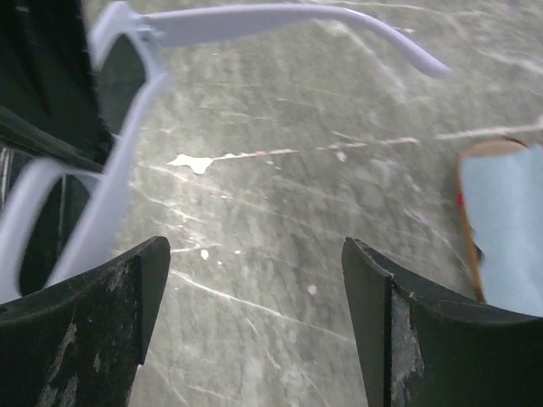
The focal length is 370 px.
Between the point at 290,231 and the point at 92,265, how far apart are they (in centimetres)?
19.2

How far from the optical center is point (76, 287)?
0.091m

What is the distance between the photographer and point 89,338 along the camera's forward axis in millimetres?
84

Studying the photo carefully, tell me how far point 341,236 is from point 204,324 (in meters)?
0.134

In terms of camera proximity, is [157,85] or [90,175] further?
[157,85]

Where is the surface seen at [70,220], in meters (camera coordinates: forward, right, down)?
(0.136, -0.075, 0.006)

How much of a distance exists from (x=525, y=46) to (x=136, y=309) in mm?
355

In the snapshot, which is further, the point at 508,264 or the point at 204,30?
the point at 508,264

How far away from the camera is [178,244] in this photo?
0.320 m

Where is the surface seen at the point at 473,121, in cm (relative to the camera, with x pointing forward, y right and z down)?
(29.9, 16.4, -6.7)

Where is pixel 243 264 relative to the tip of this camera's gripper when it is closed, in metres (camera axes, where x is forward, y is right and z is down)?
(0.158, -0.017, 0.033)

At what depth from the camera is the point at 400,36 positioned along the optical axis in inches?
12.66

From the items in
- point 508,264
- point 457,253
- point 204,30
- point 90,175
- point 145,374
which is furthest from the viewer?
point 145,374

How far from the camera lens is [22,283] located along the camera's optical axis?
117 millimetres

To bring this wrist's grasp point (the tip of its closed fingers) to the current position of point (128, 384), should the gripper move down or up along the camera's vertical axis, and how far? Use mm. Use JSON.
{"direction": "down", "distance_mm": 36}

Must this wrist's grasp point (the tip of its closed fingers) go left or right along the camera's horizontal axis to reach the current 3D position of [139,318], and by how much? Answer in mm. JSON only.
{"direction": "left", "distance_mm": 35}

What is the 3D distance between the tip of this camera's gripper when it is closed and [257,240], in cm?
16.1

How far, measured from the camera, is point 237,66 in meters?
0.342

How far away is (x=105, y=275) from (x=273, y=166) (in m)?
0.231

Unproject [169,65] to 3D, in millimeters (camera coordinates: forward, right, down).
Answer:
(354, -99, -133)

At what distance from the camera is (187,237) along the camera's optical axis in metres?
0.320

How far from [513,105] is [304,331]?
0.813 ft

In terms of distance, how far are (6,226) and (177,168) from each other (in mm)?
221

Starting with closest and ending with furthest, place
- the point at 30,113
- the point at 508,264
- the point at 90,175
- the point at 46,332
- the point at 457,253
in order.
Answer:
the point at 46,332, the point at 30,113, the point at 90,175, the point at 508,264, the point at 457,253

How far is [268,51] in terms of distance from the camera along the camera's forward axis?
0.340 meters

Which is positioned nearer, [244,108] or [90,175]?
[90,175]

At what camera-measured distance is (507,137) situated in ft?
0.957
